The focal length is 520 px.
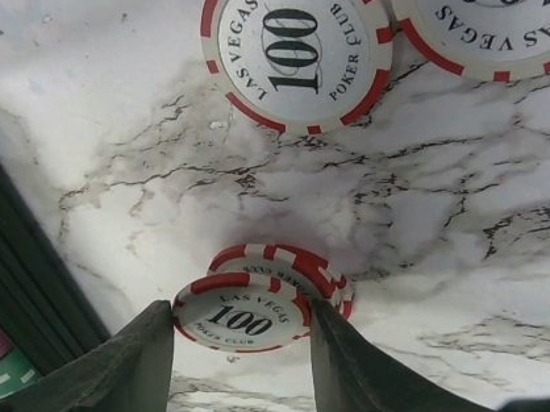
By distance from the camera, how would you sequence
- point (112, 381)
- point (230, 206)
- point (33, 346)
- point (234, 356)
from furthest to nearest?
point (234, 356)
point (33, 346)
point (230, 206)
point (112, 381)

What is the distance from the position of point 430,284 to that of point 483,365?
4.0 cm

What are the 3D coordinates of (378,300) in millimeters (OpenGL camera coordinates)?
(31, -29, -156)

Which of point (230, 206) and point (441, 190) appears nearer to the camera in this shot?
point (441, 190)

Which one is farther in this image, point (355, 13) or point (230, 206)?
point (230, 206)

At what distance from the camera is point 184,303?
0.453ft

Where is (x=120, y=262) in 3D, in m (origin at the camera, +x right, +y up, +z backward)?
(-0.056, -0.020, -0.184)

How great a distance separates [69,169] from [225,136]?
5.7 centimetres

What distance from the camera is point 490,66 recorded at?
98 millimetres

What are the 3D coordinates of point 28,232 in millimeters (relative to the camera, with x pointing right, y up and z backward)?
(-85, -9, -176)

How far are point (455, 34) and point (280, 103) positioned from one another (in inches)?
1.51

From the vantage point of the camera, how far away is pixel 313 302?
13.9cm

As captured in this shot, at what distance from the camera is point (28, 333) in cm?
17.6

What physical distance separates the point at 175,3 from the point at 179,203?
60 mm

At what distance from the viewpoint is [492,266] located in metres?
0.134

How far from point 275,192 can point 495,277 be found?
6.2 cm

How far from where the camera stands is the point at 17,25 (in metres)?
0.127

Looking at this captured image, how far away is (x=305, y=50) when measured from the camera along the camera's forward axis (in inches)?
4.21

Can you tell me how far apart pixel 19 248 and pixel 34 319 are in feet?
0.088

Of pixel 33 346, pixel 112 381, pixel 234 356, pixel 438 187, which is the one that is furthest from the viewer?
pixel 234 356

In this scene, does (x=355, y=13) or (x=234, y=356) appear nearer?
(x=355, y=13)

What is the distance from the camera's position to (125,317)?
0.211m

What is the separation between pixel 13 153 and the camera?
0.525 ft
